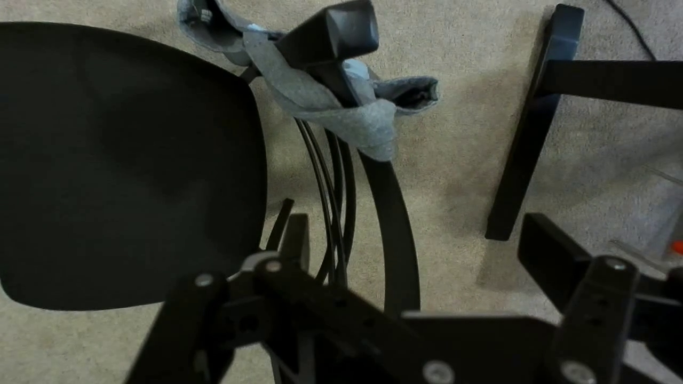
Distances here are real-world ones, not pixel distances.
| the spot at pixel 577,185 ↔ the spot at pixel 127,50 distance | 126.2 centimeters |
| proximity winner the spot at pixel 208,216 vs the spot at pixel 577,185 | The spot at pixel 208,216 |
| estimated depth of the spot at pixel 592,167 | 122.4 centimeters |
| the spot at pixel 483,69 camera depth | 108.5 centimeters |
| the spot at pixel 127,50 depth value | 56.9 centimeters |
